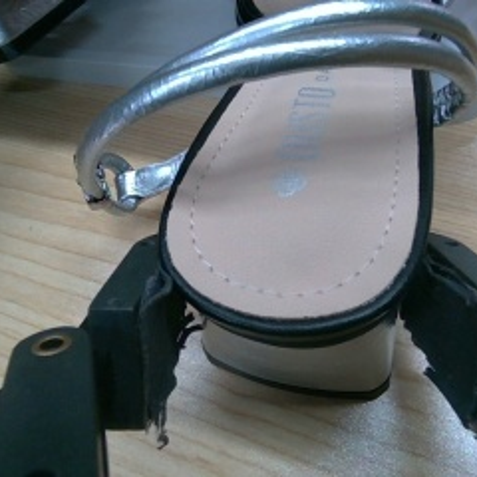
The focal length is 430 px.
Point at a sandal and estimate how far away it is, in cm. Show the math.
Position in the image: (297, 213)
Endpoints: (97, 117), (428, 218)
Size in the image = √((428 - 97)² + (218 - 117)²) = 346 px
True size ≈ 5.9 cm
Depth = focal length · true size / size in the image = 430 · 5.9 / 346 = 7.3 cm
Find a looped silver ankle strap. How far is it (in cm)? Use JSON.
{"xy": [309, 38], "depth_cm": 6.2}
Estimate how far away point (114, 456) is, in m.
0.11
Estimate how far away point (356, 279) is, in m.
0.06
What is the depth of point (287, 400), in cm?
11.4
